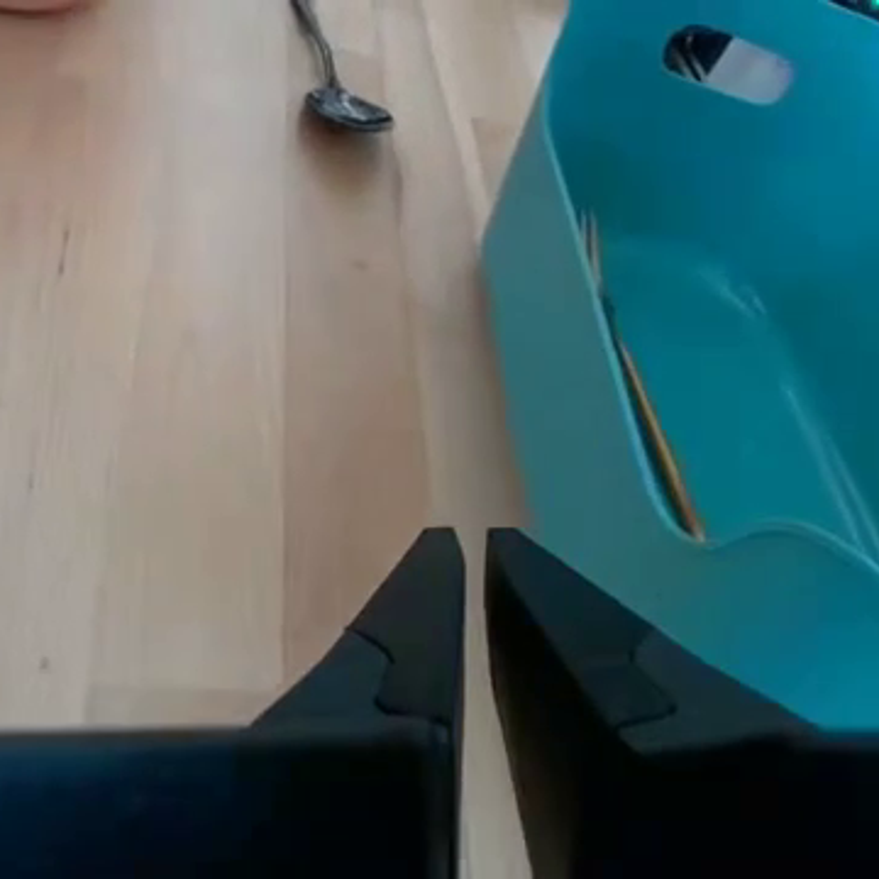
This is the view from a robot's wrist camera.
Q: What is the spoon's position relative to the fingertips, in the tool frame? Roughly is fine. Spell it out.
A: twenty-eight millimetres left, sixty-eight millimetres up, two hundred eighty millimetres forward
